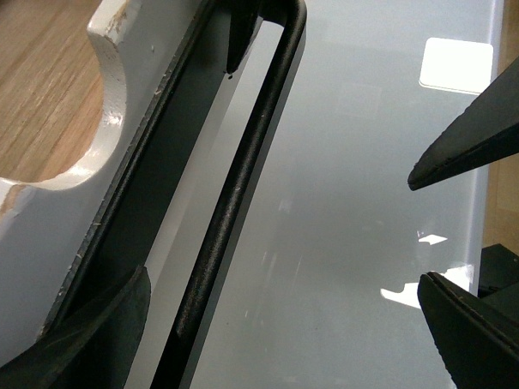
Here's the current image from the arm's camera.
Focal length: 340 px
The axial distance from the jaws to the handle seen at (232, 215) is 0.6 cm.
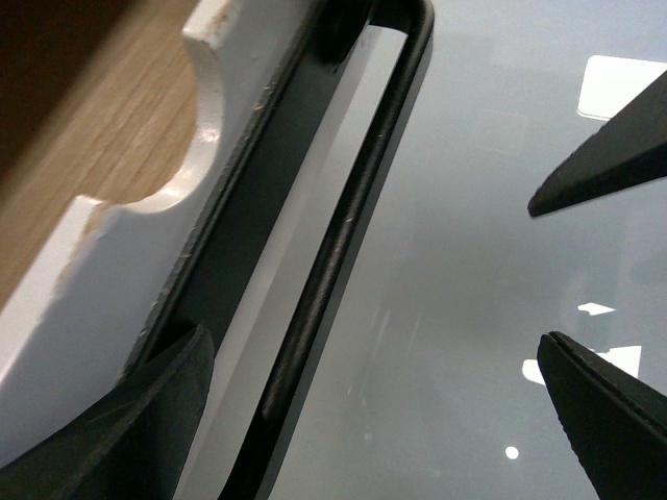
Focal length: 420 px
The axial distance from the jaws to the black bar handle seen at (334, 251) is 0.8 cm.
